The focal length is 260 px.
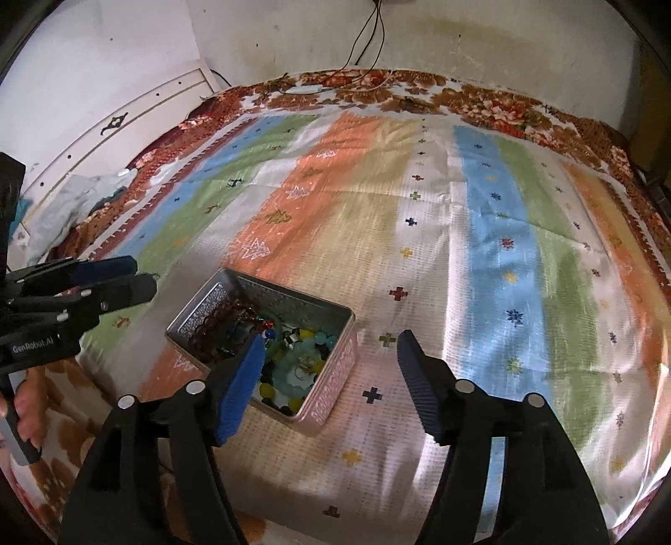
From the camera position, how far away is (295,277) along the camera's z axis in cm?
29.9

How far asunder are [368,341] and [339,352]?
0.076m

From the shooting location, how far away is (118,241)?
0.395m

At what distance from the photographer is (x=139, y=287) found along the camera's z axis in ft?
0.399

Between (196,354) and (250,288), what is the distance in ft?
0.280

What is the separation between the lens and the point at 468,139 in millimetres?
514

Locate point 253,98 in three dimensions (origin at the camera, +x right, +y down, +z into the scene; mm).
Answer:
(-339, -740, 860)

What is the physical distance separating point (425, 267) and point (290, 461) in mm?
246

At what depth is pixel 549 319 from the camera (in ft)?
0.735

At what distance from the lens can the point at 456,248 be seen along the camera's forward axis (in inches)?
11.87

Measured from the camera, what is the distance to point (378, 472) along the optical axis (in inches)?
6.15

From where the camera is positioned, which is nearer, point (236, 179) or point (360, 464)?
point (360, 464)

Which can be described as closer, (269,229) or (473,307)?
(473,307)

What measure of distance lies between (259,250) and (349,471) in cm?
28.1

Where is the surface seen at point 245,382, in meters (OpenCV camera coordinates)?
(-0.034, 0.041, 0.088)

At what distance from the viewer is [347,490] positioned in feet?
0.492

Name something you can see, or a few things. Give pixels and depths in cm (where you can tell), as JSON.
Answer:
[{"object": "beads", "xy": [294, 360], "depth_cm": 22.9}, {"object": "white headboard", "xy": [126, 121]}, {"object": "tin", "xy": [331, 378], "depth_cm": 16.6}]

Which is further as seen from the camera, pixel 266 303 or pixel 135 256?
pixel 135 256
